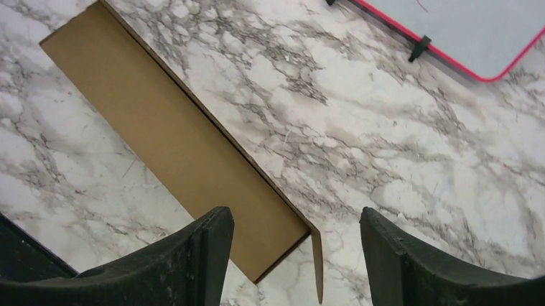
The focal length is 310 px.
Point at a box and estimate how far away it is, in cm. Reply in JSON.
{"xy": [174, 134], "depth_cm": 24.1}
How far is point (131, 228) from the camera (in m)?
0.40
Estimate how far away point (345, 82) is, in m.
0.46
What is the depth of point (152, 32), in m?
0.45
